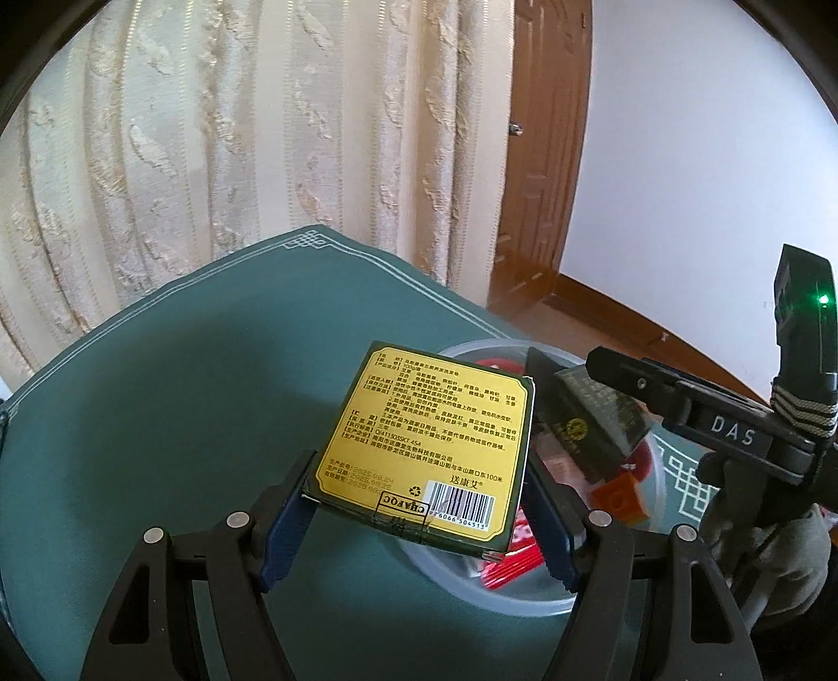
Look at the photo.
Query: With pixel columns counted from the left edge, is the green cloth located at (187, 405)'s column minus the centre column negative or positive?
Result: Negative.
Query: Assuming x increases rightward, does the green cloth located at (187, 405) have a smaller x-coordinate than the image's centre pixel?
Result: Yes.
